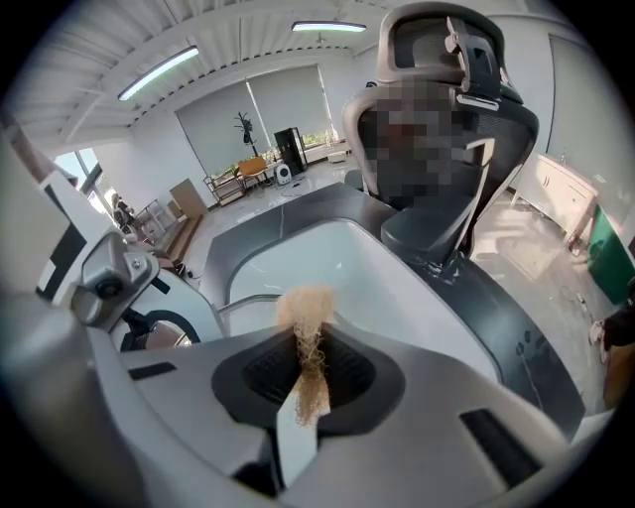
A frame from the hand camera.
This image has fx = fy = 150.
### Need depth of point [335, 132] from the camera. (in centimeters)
Somewhere near 303.5 cm.

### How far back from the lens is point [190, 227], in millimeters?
It's roughly 2670 mm from the lens.

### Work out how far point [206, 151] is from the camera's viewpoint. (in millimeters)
Its depth is about 2536 mm.

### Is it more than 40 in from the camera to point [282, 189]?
yes

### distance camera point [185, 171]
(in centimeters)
Point [185, 171] sits about 256.3 cm away.

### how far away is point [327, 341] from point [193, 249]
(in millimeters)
About 2945 mm, straight-line.

